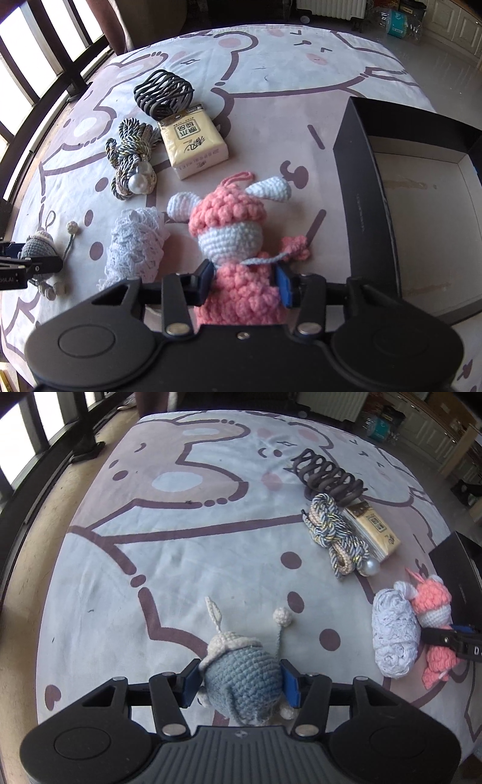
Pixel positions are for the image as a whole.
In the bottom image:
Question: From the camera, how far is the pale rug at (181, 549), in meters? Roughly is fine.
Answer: 0.20

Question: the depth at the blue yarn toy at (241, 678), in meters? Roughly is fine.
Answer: 0.12

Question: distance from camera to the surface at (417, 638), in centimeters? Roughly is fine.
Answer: 16

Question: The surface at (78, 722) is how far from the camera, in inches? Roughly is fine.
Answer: 2

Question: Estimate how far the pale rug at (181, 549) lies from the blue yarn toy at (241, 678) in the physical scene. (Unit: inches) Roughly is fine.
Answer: 6

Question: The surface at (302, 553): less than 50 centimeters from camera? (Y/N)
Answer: Y

